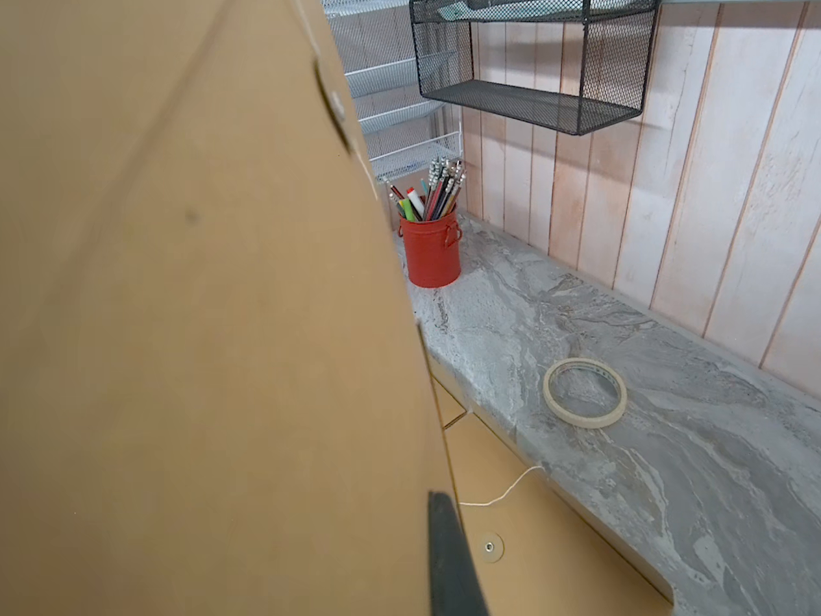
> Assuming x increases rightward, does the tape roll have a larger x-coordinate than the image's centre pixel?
yes
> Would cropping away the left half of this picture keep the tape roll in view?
yes
